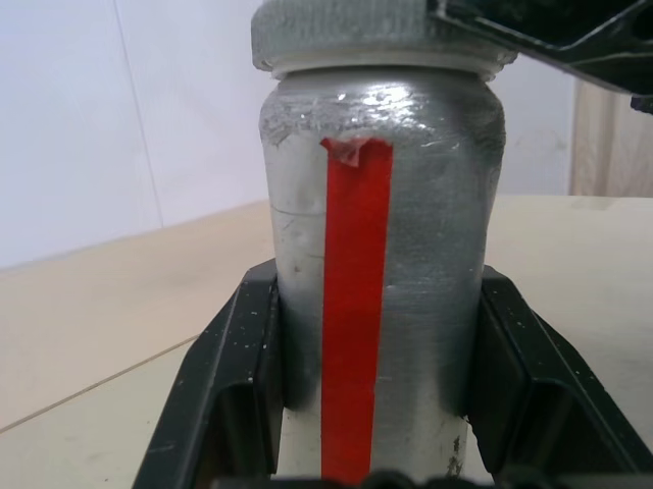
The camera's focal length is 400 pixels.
What distance is the lid at [348, 36] from the camera at? Measure in centimetres.
Answer: approx. 5.5 centimetres
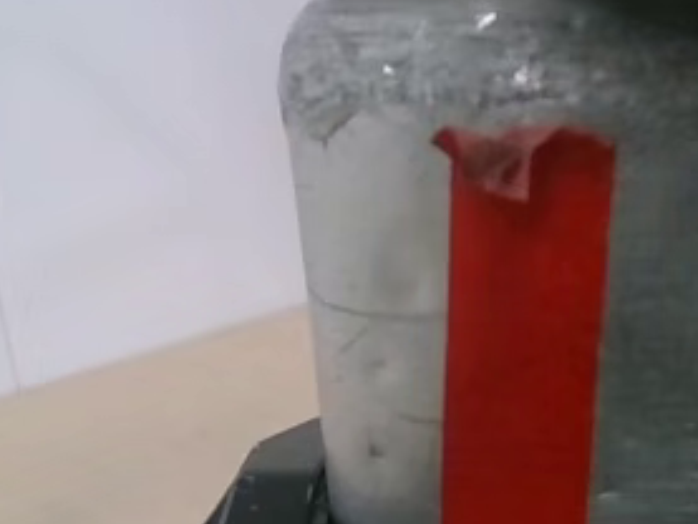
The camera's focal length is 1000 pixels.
What distance is the spot at [351, 341] from the camera at? Measure in centimetres.
Answer: approx. 6.6 centimetres
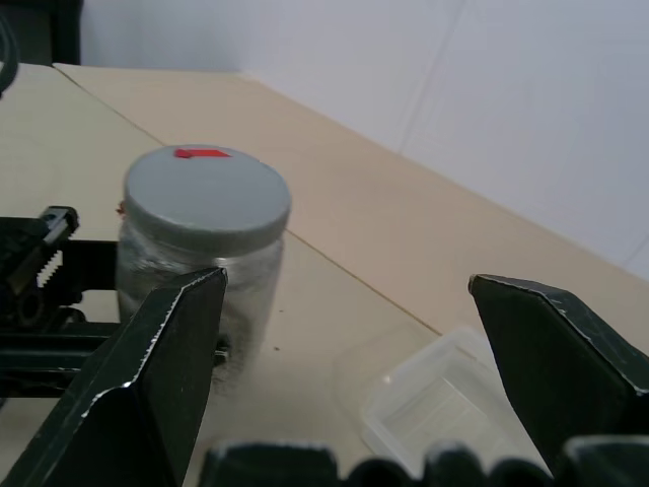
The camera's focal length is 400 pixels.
What distance is the spot at [471, 19] from the camera at? Measure in centimetres.
Answer: approx. 58.1 centimetres
